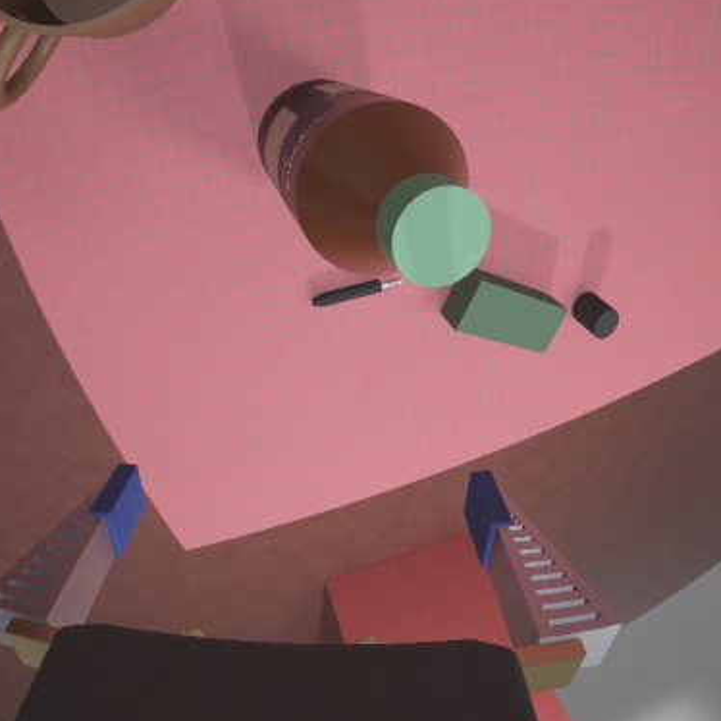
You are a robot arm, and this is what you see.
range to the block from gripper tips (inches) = 8.0
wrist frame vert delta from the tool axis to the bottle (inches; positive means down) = -3.8
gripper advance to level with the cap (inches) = 7.6
